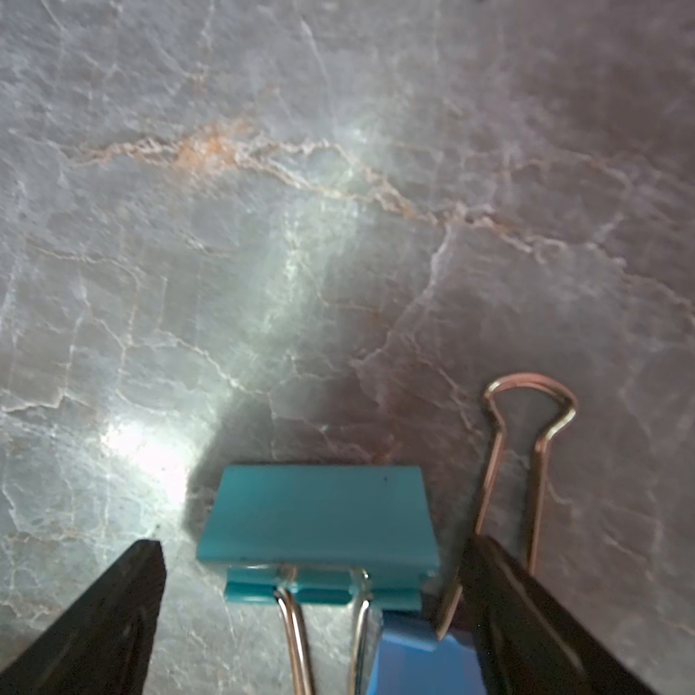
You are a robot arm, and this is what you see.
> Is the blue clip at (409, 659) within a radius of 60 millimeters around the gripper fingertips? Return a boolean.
true
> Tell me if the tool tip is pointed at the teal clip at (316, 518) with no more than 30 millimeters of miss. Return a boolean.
true
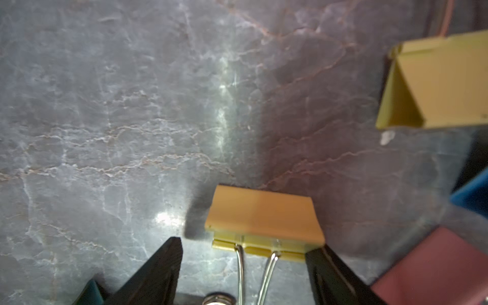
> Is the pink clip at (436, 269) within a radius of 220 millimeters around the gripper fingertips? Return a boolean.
true
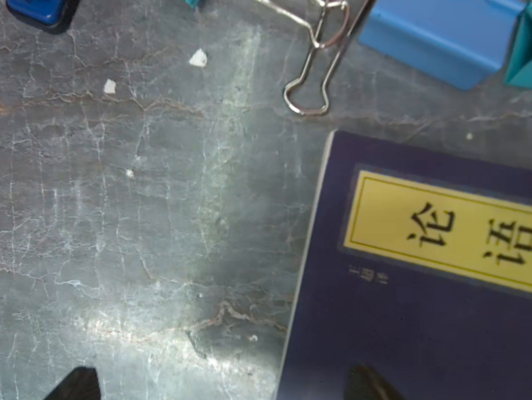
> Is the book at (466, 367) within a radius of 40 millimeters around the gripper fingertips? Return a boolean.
false
